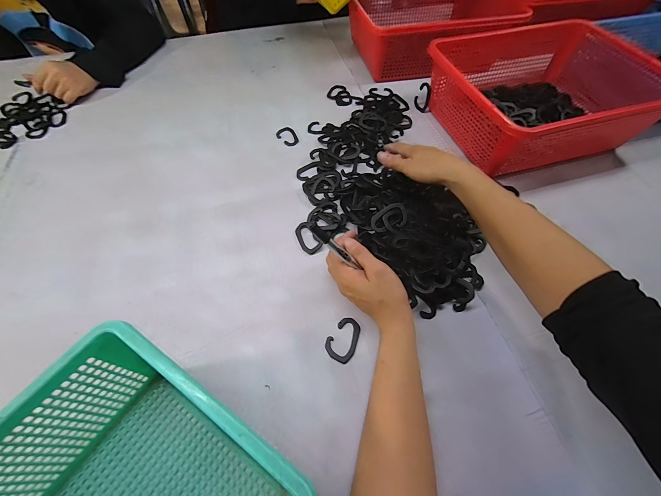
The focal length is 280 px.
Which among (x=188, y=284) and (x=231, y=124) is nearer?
(x=188, y=284)

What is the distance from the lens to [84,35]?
2.567 feet

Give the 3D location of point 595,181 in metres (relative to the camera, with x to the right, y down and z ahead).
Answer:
(0.483, -0.120, 0.507)

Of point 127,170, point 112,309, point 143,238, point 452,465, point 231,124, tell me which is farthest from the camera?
point 231,124

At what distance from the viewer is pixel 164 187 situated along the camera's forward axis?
1.541ft

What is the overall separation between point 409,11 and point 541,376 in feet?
3.226

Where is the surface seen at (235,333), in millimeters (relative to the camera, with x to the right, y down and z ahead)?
(-119, 107, 348)

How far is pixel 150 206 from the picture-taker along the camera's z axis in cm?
44.8

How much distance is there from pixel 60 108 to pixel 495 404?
954mm

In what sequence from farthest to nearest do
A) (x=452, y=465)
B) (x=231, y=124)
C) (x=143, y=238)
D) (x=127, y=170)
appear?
(x=231, y=124)
(x=127, y=170)
(x=143, y=238)
(x=452, y=465)

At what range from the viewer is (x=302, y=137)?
54.2 centimetres

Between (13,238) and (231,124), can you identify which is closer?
(13,238)

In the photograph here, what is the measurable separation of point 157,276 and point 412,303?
13.97 inches

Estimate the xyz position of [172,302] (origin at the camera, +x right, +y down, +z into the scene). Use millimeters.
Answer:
(-211, 73, 373)

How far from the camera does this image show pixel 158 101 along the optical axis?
23.90 inches

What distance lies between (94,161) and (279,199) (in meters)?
0.360

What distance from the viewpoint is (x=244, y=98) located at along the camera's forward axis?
24.17 inches

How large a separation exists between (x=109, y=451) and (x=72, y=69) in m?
0.724

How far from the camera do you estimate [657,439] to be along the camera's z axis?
19.7 cm

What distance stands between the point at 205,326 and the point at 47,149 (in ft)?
1.675

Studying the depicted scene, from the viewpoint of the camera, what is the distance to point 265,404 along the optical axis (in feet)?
0.997

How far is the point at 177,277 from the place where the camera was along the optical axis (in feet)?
1.288

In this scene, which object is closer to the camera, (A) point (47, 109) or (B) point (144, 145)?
(B) point (144, 145)
